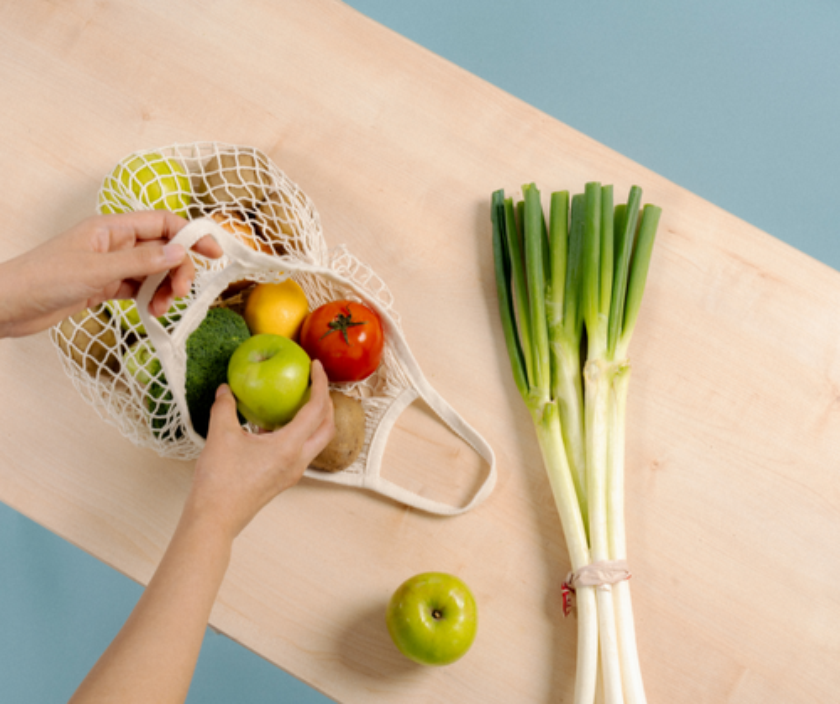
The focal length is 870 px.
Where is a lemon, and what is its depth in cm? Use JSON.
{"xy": [276, 309], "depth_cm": 74.1}
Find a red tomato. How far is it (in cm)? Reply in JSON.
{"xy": [343, 340], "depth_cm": 71.5}
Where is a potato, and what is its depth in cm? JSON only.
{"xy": [343, 436], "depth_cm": 72.5}
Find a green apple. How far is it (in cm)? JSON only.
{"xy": [269, 380], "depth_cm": 67.0}
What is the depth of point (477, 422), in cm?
79.2
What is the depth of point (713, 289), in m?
0.817
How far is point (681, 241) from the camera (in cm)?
82.8
